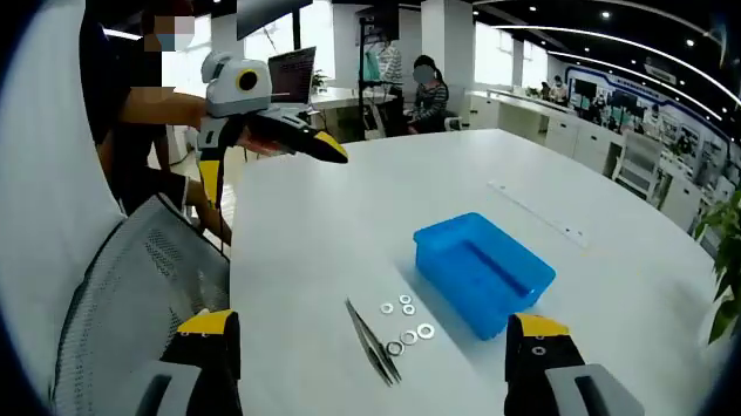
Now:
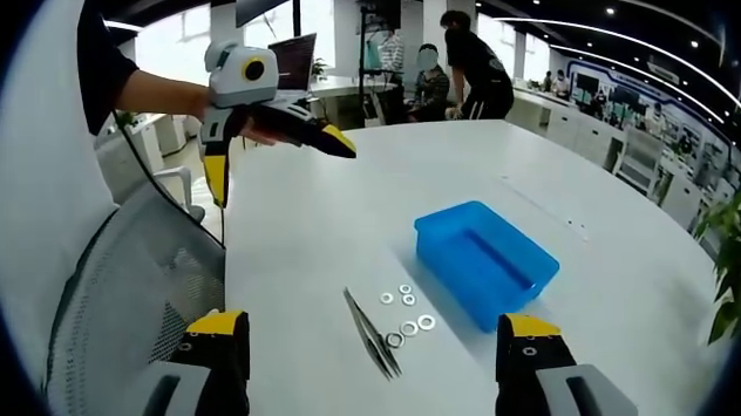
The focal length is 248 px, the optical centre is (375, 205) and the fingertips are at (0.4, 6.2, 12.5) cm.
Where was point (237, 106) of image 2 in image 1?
[232, 115]
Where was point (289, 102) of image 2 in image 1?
[283, 111]
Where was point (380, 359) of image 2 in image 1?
[381, 367]
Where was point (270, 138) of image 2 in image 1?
[267, 148]
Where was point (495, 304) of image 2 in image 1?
[492, 312]
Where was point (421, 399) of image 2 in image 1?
[421, 404]
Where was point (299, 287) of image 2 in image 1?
[301, 298]
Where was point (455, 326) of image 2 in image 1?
[454, 334]
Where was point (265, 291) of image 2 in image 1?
[267, 301]
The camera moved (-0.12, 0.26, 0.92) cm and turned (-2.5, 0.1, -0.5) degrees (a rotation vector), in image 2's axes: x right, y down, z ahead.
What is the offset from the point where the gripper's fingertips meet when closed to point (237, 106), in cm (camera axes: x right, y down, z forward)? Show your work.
Same point in image 1: (232, 115)
Lens distortion: too large to triangulate
Depth by eye ≈ 22.4 cm
Right of the camera ≈ -15.0 cm
Down from the camera ≈ -10.8 cm
Offset = (right, down, depth) - fingertips = (-15.0, -10.8, 22.4) - (0.4, 6.2, 12.5) = (-15.4, -17.0, 9.9) cm
If I closed now, would that point be between the fingertips? no
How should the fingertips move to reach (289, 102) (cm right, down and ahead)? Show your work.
Same point in image 1: (283, 111)
Lens distortion: too large to triangulate
Depth by eye ≈ 27.2 cm
Right of the camera ≈ -10.6 cm
Down from the camera ≈ -12.6 cm
Offset = (right, down, depth) - fingertips = (-10.6, -12.6, 27.2) - (0.4, 6.2, 12.5) = (-11.0, -18.8, 14.7) cm
If I closed now, would that point be between the fingertips? no
